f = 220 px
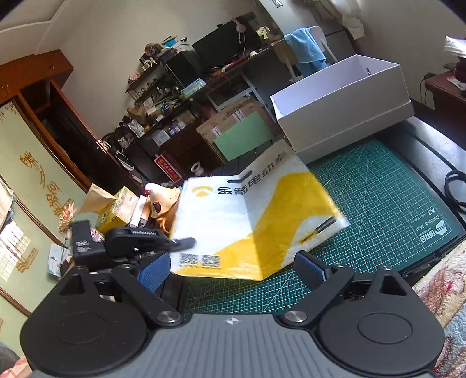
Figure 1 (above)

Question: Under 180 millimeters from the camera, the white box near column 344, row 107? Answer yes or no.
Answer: No.

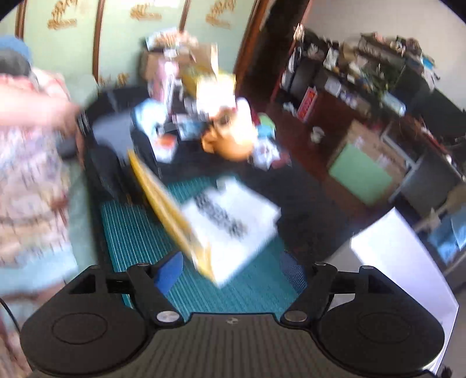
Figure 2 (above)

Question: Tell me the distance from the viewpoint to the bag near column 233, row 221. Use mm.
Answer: 406 millimeters.

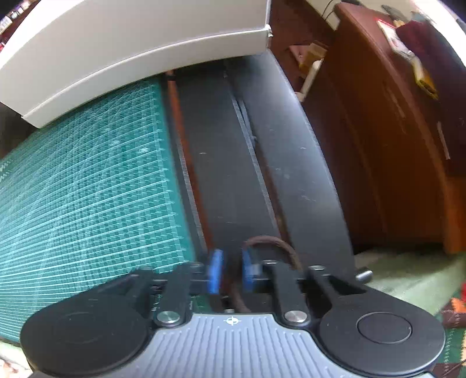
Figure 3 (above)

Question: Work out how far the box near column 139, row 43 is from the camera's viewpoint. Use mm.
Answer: 129 millimeters.

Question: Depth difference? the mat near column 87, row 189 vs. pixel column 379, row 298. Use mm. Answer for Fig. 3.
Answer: 109 millimeters.

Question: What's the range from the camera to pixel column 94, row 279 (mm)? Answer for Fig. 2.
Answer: 70 millimeters.

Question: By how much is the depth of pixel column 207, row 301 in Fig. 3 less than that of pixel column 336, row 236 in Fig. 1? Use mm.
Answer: 152 millimeters.

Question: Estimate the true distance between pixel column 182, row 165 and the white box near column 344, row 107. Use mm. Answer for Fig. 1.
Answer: 2087 millimeters.

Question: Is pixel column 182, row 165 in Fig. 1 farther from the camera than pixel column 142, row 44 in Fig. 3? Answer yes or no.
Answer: Yes.

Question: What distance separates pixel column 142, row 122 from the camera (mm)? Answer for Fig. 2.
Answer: 474 millimeters.

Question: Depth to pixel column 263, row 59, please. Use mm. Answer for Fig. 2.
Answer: 2260 millimeters.

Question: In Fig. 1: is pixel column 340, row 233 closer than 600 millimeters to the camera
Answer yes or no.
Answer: Yes.

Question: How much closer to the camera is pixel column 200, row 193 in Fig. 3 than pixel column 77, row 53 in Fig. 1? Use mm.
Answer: 1497 millimeters.

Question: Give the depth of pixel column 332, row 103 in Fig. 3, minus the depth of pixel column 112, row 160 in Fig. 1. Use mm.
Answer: -1698 millimeters.

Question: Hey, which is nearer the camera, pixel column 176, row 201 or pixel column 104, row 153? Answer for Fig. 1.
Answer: Pixel column 176, row 201.

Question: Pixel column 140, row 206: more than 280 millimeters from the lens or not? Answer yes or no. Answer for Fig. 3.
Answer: No.

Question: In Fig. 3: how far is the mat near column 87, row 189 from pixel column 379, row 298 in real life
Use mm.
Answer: 219 millimeters.

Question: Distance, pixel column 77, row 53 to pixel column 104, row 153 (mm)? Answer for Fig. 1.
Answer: 1458 millimeters.

